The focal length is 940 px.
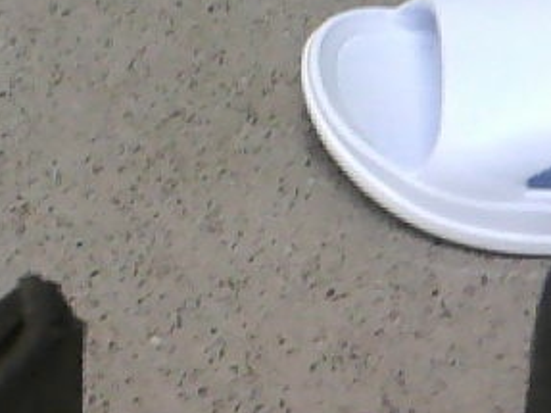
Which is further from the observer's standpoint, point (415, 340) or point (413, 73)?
point (413, 73)

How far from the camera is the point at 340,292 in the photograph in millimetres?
305

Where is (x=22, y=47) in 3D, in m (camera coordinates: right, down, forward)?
(-0.101, -0.064, 0.380)

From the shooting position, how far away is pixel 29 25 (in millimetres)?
387

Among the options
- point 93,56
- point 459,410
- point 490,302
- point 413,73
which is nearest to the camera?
point 459,410

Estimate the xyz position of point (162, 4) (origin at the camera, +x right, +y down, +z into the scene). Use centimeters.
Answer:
(-4.7, -8.4, 39.1)

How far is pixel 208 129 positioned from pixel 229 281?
0.067m

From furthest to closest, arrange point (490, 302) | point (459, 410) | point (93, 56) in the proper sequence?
point (93, 56) → point (490, 302) → point (459, 410)

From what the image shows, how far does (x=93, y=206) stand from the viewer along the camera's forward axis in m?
0.331

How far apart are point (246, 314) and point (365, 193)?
0.183ft

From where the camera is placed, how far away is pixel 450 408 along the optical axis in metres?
0.280

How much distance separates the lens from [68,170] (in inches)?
13.43

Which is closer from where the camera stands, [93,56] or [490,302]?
[490,302]

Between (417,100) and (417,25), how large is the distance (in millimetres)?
34

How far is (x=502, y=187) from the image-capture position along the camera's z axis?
29.4cm

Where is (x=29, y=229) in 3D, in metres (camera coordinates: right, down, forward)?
(-0.083, 0.008, 0.327)

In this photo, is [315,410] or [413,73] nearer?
[315,410]

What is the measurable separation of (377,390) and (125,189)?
0.115 m

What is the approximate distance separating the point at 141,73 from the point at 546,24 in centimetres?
15.6

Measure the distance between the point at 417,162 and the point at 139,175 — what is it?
3.97 inches

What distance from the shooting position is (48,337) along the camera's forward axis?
0.334ft

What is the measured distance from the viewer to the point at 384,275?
30.8 cm

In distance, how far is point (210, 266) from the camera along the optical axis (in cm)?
31.4
